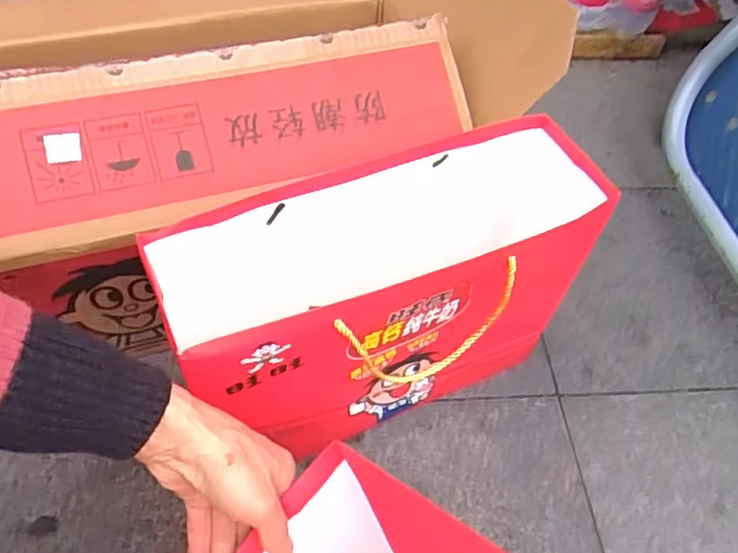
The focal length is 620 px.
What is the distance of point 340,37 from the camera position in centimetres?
54.0

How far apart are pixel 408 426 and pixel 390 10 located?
0.46 m

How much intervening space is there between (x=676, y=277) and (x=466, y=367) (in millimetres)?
316

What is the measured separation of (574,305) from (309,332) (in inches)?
15.88

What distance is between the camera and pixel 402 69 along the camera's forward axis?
559 millimetres

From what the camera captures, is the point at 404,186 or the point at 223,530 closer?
the point at 223,530

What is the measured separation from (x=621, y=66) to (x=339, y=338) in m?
0.76

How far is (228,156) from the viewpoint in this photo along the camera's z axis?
52.4 centimetres

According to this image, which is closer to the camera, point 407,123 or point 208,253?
point 208,253

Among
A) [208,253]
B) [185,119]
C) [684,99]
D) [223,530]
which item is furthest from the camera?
[684,99]

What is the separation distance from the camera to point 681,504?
1.931 feet

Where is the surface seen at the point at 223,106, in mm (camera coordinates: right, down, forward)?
(-123, -143, 522)

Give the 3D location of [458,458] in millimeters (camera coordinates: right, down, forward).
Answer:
(86, 176, 600)

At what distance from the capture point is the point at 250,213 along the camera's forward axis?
45.3 cm

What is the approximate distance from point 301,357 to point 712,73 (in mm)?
640

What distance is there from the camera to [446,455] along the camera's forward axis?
601 millimetres

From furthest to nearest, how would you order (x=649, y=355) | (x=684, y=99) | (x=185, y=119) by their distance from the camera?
(x=684, y=99), (x=649, y=355), (x=185, y=119)

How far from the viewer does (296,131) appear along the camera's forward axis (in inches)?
21.19

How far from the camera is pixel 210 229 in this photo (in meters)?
0.45

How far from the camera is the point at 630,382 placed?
25.90 inches

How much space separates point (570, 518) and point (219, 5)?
25.06 inches

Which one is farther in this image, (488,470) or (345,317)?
(488,470)

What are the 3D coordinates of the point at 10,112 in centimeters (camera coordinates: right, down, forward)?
(-27.6, -12.7, 47.9)
